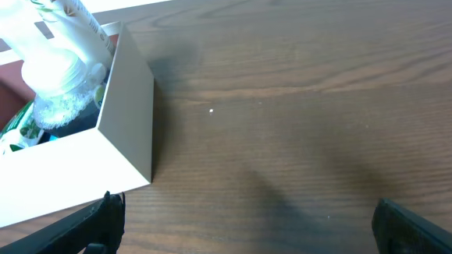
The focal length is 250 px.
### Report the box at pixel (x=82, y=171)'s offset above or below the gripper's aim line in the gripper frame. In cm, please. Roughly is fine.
Down by 6 cm

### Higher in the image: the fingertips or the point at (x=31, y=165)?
The point at (x=31, y=165)

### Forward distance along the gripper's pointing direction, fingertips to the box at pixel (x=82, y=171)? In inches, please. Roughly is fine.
4 in

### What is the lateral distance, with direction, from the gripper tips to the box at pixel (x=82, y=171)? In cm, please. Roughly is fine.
Left by 15 cm

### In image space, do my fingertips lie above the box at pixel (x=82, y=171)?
No

